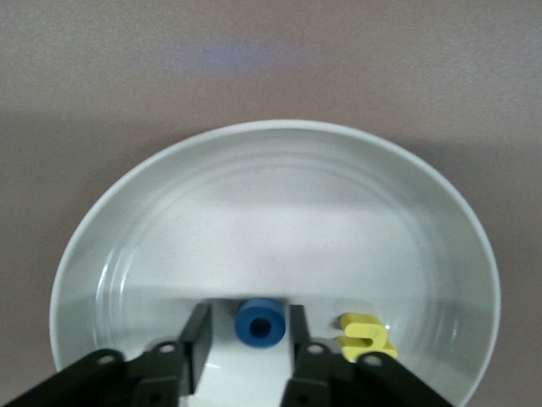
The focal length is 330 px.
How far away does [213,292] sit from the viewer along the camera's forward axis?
15.9 cm

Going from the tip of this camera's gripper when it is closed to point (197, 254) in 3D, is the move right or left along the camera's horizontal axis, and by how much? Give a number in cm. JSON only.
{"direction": "left", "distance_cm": 2.4}

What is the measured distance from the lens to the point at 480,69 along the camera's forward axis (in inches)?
5.52

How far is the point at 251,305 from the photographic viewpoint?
0.154 meters

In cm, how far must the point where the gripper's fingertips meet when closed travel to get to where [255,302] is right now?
1.5

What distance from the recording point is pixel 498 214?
0.527ft

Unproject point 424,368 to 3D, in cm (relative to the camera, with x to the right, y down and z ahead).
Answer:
(8.0, 8.6, 17.1)

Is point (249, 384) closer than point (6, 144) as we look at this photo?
No

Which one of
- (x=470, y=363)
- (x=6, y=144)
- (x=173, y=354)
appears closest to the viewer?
(x=173, y=354)

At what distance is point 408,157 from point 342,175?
0.098ft

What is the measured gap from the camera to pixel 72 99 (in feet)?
0.439

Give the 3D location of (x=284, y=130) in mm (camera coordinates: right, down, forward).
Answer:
(4, -28, 122)

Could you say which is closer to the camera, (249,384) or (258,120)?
(258,120)

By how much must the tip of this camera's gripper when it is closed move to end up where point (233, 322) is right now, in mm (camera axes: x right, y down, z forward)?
(-9, 0, 1)

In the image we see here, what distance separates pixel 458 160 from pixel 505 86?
0.036 meters

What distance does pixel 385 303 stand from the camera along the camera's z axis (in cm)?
16.6

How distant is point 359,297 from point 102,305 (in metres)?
0.123

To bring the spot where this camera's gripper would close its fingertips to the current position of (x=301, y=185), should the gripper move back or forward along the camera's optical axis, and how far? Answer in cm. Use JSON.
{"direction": "back", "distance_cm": 1.9}

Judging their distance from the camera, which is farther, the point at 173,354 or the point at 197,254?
the point at 197,254

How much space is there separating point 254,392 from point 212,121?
14.4cm

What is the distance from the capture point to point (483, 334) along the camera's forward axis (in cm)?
15.2

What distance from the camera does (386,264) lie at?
160 mm

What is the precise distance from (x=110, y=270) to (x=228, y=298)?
0.182 ft

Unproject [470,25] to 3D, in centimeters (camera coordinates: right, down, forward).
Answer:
(8.2, -7.5, 13.5)

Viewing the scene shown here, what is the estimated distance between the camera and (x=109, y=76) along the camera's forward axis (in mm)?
132

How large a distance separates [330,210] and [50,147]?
12.5 cm

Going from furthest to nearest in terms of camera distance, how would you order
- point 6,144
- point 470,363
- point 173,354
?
point 470,363 > point 6,144 > point 173,354
